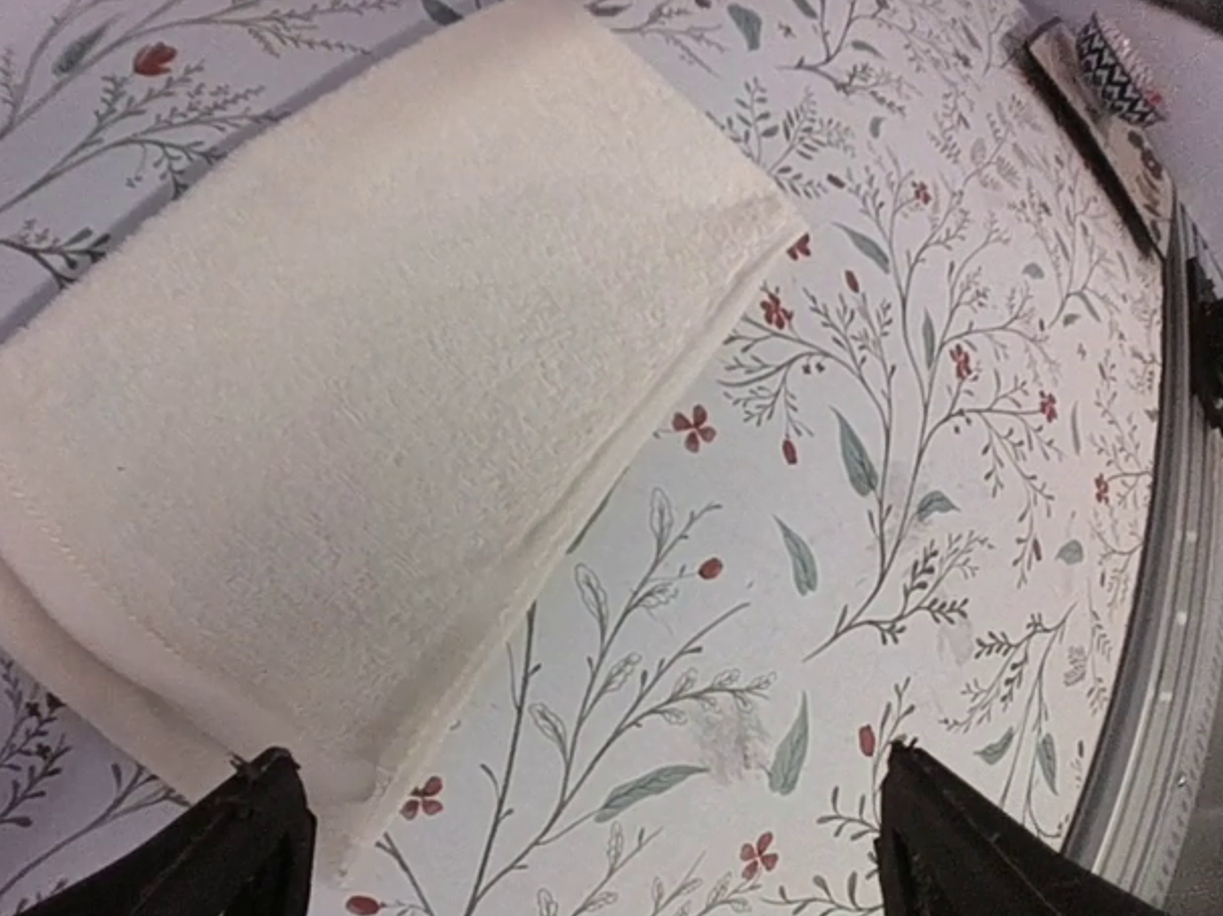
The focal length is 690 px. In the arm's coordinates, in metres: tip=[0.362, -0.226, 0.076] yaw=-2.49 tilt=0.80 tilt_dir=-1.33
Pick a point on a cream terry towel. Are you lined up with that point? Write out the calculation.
Cream terry towel: at (271, 478)
Going straight down, the gripper lands at: (482, 731)
Error right in the image ≈ -0.054 m
Error up in the image ≈ 0.056 m
Image right, in the arm's axes = (cos(yaw), sin(yaw)) = (cos(-2.49), sin(-2.49)) = (-0.795, -0.606)
Image up, in the arm's axes = (-sin(yaw), cos(yaw)) = (0.606, -0.795)
Move = error right * image right + error up * image up = -0.054 * (-0.795, -0.606) + 0.056 * (0.606, -0.795) = (0.077, -0.012) m
Target = tip + move = (0.362, -0.226) + (0.077, -0.012) = (0.439, -0.238) m
Distance to move = sqrt(0.077^2 + (-0.012)^2) = 0.078 m
Lined up (within 0.02 m)? 0.078 >= 0.02, so no
